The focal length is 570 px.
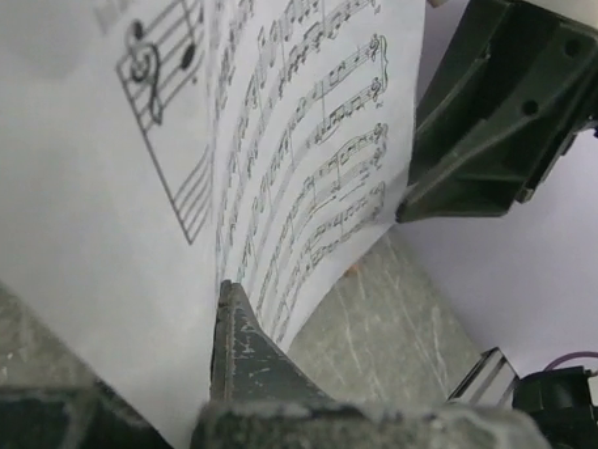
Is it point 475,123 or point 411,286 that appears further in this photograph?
point 411,286

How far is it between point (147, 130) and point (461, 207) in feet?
0.84

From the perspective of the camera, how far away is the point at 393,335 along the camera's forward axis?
62.7cm

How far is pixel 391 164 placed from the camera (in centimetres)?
25.8

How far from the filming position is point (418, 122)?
29.4cm

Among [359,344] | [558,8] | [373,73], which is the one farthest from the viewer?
[359,344]

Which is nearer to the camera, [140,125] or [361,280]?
[140,125]

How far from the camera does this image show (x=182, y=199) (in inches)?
3.14

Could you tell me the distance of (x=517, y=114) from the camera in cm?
27.9

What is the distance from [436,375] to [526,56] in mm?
436

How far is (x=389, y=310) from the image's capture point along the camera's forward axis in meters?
0.65

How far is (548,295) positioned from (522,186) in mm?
518

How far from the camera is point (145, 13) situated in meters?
0.06

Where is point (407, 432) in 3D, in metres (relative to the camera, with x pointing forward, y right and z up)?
(0.033, 0.006, -0.012)

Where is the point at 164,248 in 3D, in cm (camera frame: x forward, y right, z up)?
(7.6, -1.9, -0.3)

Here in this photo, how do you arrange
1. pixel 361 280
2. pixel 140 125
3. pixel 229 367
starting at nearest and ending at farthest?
pixel 140 125 → pixel 229 367 → pixel 361 280

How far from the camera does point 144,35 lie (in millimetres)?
64

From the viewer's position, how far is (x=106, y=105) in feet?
0.20

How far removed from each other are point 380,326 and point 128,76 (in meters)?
0.58

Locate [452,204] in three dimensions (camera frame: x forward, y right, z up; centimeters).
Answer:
(29.8, 7.8, 1.0)

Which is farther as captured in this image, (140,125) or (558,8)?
(558,8)

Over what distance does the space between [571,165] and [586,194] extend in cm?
4.0

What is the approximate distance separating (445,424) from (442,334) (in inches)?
28.16
